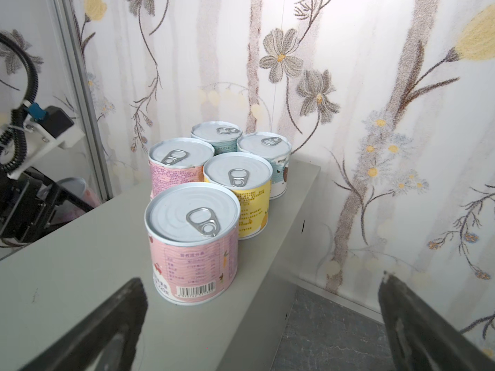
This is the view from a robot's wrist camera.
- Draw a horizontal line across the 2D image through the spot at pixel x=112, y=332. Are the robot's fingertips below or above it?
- above
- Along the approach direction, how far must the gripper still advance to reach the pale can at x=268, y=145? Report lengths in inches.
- approximately 9.1 in
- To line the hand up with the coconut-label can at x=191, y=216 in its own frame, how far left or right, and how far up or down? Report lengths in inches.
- 2.1 in to the left and 1.5 in down
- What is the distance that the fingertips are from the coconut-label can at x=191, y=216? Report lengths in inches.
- approximately 4.3 in
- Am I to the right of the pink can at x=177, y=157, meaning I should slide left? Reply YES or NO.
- YES
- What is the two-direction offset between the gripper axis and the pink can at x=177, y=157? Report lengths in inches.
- 3.7 in to the left and 1.4 in down
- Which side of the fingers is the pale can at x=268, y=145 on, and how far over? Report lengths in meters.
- 0.012 m to the right
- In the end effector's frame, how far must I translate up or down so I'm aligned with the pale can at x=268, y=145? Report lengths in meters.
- 0.044 m down
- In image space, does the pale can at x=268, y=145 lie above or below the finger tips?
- above
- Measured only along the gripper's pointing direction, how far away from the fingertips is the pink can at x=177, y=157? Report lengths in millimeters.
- approximately 182 mm
